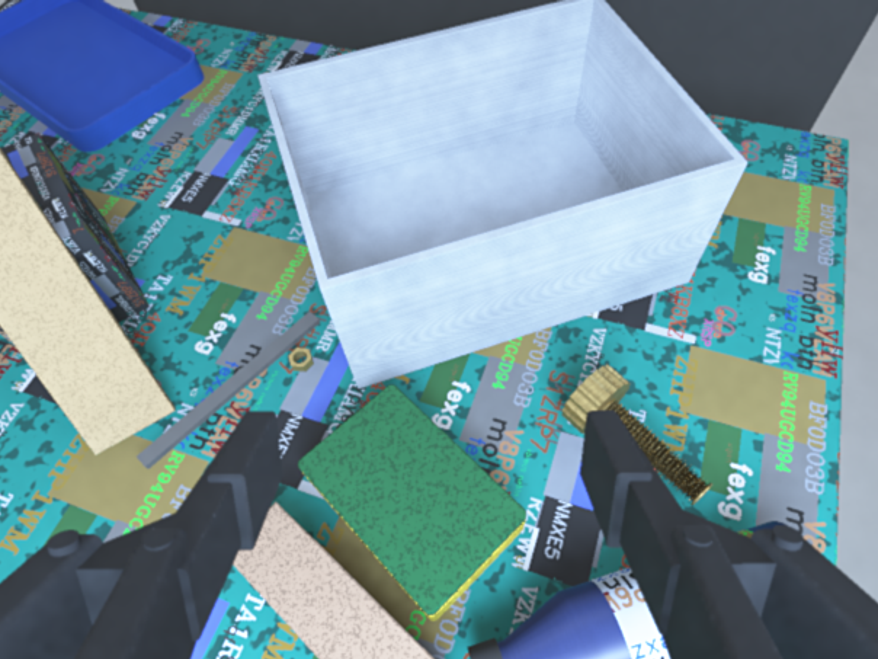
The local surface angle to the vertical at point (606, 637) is 90 degrees.
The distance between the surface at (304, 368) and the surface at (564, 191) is 9 in.
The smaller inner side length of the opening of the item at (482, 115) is 6 in.
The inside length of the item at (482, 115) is 9 in.
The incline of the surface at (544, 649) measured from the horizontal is 24 degrees.
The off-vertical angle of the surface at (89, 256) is 0 degrees.
